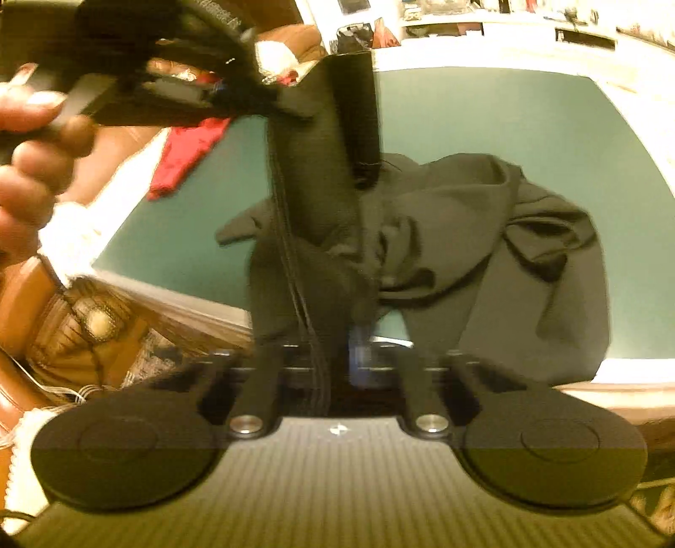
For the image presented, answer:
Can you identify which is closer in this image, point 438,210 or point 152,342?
point 438,210

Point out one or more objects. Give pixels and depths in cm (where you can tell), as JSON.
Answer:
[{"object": "black garment", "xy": [485, 236], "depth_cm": 22.2}, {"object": "black strip", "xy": [357, 112]}, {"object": "green mat", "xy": [506, 118], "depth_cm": 33.0}, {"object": "red cloth", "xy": [186, 156], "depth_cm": 50.0}]

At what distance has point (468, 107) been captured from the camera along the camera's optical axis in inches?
14.56

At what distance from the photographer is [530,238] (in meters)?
0.211

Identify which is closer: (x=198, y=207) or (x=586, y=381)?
(x=586, y=381)

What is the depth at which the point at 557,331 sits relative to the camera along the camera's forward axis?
0.530 ft

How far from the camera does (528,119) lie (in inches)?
12.46

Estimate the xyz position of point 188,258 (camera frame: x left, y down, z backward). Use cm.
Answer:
(18.6, -1.0, -34.6)

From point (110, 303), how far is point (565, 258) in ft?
3.575

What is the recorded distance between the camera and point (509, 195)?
231mm

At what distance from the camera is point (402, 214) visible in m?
0.258

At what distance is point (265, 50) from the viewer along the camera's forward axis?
124.4 cm

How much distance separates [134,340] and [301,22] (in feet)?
8.779

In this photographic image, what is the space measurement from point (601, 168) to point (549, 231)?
128 mm

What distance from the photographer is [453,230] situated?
0.235 metres

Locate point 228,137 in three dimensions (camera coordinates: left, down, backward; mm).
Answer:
(233, -262, -565)

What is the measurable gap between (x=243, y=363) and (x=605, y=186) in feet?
1.072

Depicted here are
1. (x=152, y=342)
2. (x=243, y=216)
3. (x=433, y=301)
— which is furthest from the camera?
(x=152, y=342)
